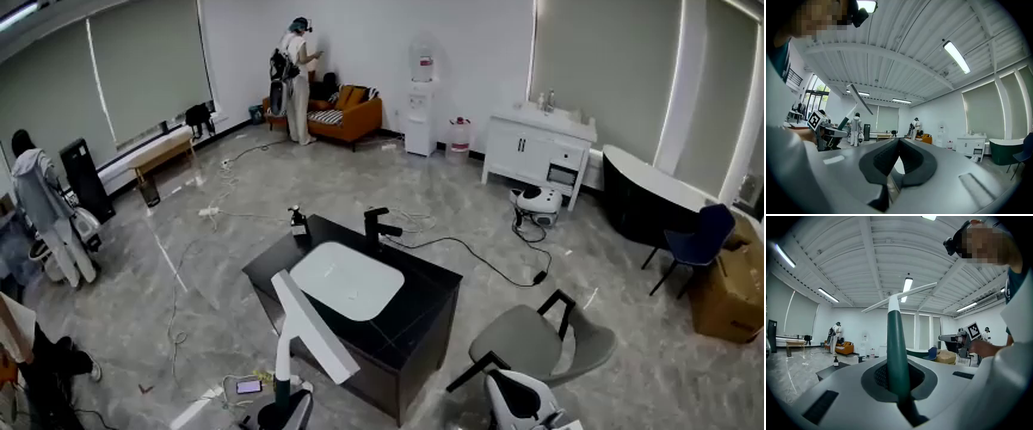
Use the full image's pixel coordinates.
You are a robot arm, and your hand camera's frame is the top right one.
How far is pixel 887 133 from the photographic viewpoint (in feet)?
16.417

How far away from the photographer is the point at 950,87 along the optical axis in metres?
2.278

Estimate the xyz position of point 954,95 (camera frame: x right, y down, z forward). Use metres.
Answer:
(2.783, -0.570, 2.595)

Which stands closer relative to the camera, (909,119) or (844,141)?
(844,141)

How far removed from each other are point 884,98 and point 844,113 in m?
3.342

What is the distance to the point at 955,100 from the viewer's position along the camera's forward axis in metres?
2.500

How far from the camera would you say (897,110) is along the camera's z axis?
567.0 centimetres

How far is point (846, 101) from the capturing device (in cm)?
412.9

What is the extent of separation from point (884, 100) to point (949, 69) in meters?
4.765

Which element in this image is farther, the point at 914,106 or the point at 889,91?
the point at 914,106

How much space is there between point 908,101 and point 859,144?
12.584ft

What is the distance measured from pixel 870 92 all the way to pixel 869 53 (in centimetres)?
290.8

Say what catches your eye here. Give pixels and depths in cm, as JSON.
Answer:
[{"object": "squeegee", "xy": [858, 97], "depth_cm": 23.9}]

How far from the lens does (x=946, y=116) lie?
2840 mm

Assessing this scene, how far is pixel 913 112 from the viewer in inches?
215.37

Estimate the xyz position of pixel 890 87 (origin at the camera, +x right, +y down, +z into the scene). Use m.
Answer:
(-0.423, -0.963, 3.156)

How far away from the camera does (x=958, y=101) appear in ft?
7.802

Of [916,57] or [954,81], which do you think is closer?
[916,57]
